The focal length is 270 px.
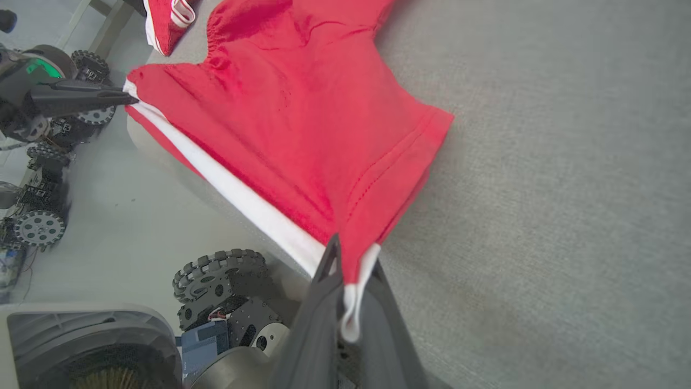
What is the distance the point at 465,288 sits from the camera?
0.548 ft

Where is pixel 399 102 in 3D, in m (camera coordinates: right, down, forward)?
(0.038, -0.080, 0.188)

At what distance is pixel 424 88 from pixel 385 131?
8.4 centimetres

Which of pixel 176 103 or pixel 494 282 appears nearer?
pixel 494 282

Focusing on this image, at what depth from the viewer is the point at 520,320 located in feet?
0.48

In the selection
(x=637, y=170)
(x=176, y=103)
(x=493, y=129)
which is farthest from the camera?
(x=176, y=103)

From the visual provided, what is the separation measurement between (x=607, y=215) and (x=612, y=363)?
0.08 m

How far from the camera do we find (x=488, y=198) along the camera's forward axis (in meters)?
0.17

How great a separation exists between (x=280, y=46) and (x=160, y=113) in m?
0.13

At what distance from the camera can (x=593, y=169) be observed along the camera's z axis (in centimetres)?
15.0

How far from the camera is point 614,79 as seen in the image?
159mm

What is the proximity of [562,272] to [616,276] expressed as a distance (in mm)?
24

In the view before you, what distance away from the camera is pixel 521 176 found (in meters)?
0.17

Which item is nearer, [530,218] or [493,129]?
[530,218]

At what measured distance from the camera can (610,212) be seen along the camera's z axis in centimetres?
14.0

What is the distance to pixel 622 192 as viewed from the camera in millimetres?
140

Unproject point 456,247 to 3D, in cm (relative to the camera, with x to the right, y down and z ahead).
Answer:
(7.4, 2.1, 17.5)

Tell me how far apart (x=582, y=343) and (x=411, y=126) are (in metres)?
0.15

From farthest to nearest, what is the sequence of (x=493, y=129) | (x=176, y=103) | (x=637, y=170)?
1. (x=176, y=103)
2. (x=493, y=129)
3. (x=637, y=170)

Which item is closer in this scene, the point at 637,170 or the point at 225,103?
the point at 637,170

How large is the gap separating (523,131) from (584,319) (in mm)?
117

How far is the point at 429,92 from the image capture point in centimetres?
21.7

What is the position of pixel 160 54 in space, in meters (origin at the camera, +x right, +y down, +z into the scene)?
(-0.279, -0.242, 0.389)
